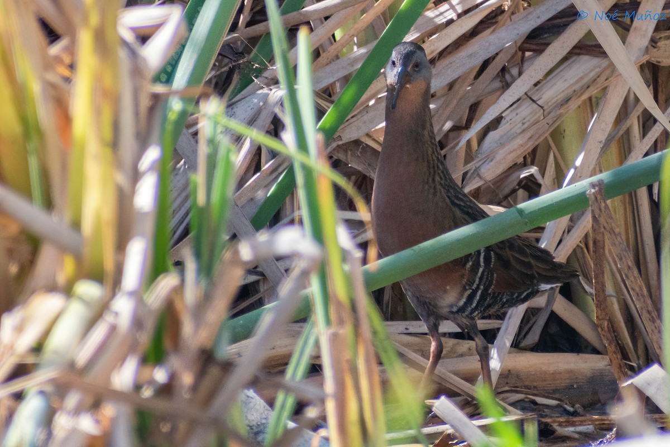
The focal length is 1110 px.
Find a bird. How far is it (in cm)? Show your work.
Location: (441, 211)
Endpoints: (385, 69), (489, 385)
Size in pixels = √((489 - 385)² + (385 - 69)²) = 333 px
Physical size ≈ 21.0 cm
Depth = focal length · physical size / size in pixels = 1110 · 21.0 / 333 = 70.0 cm
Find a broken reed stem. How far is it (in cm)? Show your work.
Location: (600, 283)
Endpoints: (592, 184), (620, 383)
Size in pixels = √((620 - 592)² + (383 - 184)²) = 201 px
Physical size ≈ 10.4 cm
Depth = focal length · physical size / size in pixels = 1110 · 10.4 / 201 = 57.4 cm
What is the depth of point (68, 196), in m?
0.386
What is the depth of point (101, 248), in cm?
38.1
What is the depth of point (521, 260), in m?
0.741
